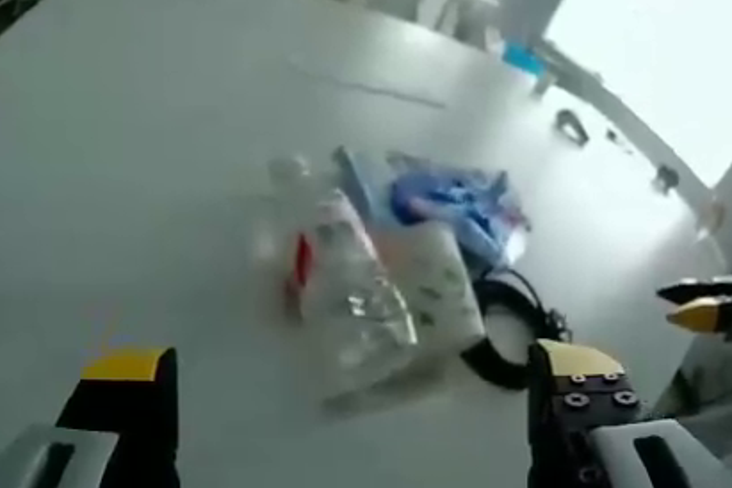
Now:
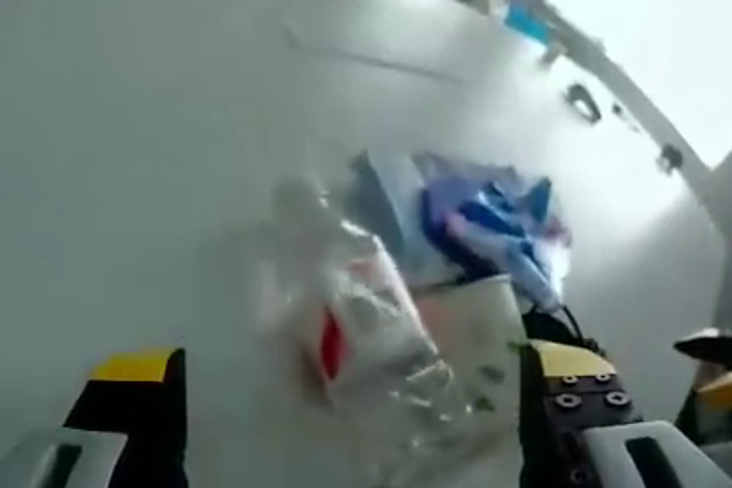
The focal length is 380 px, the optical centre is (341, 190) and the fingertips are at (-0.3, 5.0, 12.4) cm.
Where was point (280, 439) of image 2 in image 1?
[261, 348]
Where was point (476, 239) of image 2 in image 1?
[435, 213]
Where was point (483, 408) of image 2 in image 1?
[425, 323]
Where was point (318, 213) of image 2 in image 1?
[300, 180]
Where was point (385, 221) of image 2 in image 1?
[357, 197]
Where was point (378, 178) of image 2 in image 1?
[354, 165]
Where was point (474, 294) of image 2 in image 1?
[419, 235]
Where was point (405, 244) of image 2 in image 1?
[372, 216]
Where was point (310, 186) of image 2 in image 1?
[296, 162]
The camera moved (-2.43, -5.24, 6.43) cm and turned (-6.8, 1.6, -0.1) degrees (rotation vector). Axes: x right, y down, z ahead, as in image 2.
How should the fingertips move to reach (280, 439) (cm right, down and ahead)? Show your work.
Match in image 1: (261, 348)
Lens distortion: too large to triangulate
Depth by eye ≈ 15.3 cm
Right of the camera ≈ -2.9 cm
Down from the camera ≈ 11.9 cm
Offset = (right, down, depth) - fingertips = (-2.9, 11.9, 15.3) - (-0.3, 5.0, 12.4) = (-2.6, 6.9, 2.9) cm
Would closing now pinch that exact spot? no
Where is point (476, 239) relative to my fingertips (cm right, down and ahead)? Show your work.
Match in image 1: (435, 213)
Lens distortion: small
Without the rotation = (435, 213) rotated by (6.8, -1.6, 0.1) degrees = (424, 168)
Disparity in y = 168 - 239 = -71 px
Pixels from centre = 168 - 190 = -22 px
Depth = (focal length × move down - pixels from centre × move ahead) / disparity = (380 × (-5.24) - (-22) × 6.43) / (-71) = (-1991.2 - (-141.46)) / (-71) = -1849.74 / (-71) = 26.1 cm
Right of the camera ≈ 9.7 cm
Down from the camera ≈ 3.5 cm
Offset = (right, down, depth) - fingertips = (9.7, 3.5, 26.1) - (-0.3, 5.0, 12.4) = (10.0, -1.5, 13.7) cm
Would closing now pinch that exact spot? no
